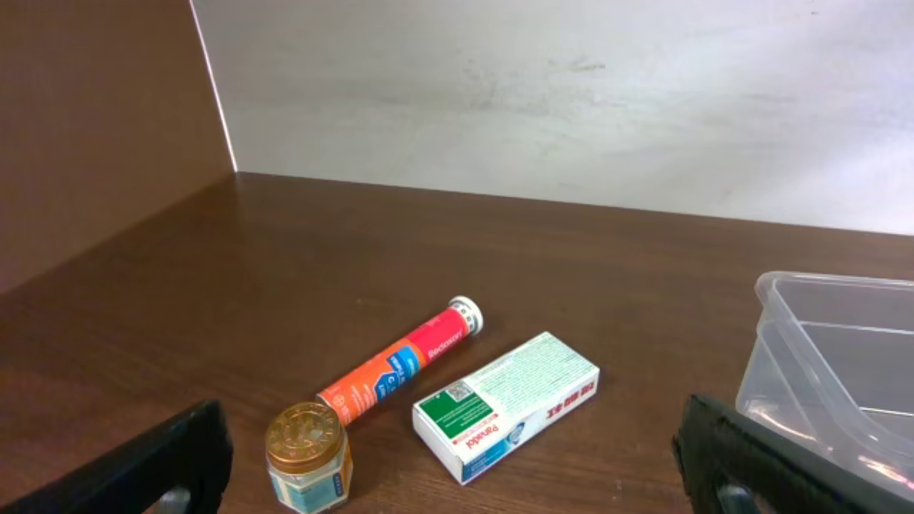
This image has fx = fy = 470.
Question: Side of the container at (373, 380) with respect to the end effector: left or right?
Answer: Should be left.

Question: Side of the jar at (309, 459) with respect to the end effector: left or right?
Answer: Should be left.

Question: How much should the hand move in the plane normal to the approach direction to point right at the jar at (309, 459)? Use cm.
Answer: The in-plane displacement from the gripper axis to the jar at (309, 459) amounts to 7.4 centimeters to the left and 11.8 centimeters down.

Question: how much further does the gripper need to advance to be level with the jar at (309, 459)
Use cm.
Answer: Close to 9.1 centimeters.

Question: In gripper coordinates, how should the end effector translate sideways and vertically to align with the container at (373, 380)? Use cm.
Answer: You'd move 5.6 centimeters to the left and 13.6 centimeters down.

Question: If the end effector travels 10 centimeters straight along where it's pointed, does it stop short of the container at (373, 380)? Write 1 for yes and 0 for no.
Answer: 1

